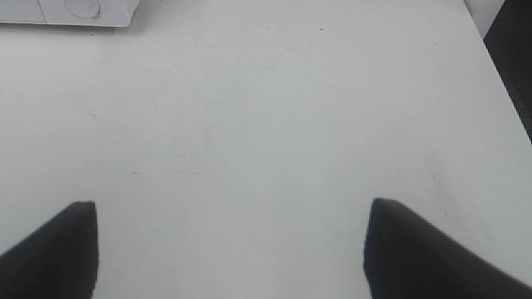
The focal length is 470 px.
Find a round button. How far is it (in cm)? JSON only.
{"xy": [81, 3], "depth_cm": 49.7}
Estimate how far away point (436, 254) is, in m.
0.089
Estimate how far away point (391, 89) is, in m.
0.486
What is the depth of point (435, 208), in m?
0.396
